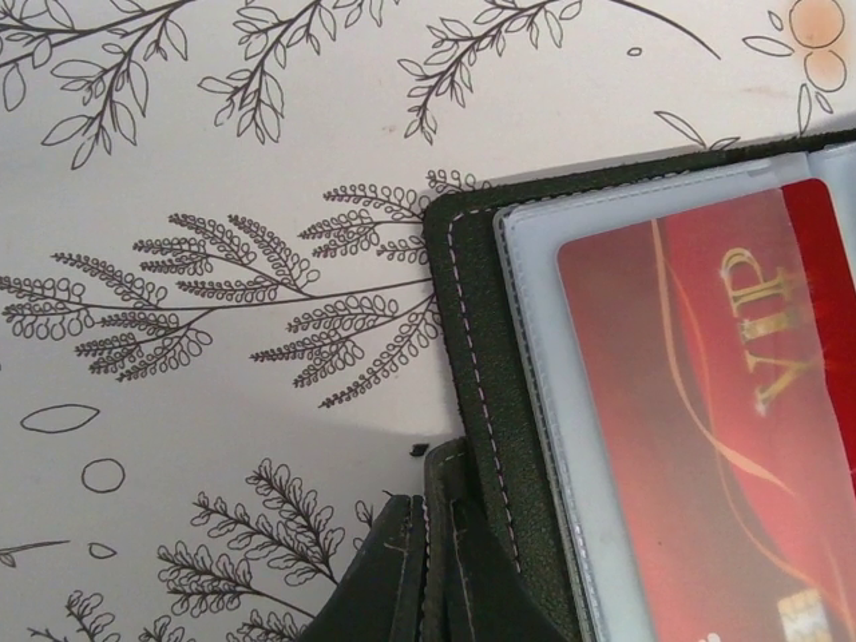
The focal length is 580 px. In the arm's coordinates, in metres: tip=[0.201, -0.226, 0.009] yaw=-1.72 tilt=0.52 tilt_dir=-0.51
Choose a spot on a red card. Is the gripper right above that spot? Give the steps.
Red card: at (772, 522)
Spot straight below the gripper: (428, 520)
Error right in the image ≈ 0.058 m
Error up in the image ≈ -0.001 m
Image right, in the arm's axes = (cos(yaw), sin(yaw)) = (cos(-1.72), sin(-1.72)) = (-0.149, -0.989)
Image up, in the arm's axes = (-sin(yaw), cos(yaw)) = (0.989, -0.149)
Move = error right · image right + error up · image up = 0.058 · (-0.149, -0.989) + (-0.001) · (0.989, -0.149) = (-0.010, -0.057) m
Goal = tip + move = (0.201, -0.226) + (-0.010, -0.057) = (0.191, -0.283) m
Distance to move = √((-0.010)² + (-0.057)²) = 0.058 m
Lined up (within 0.02 m)? 0.058 ≥ 0.02, so no
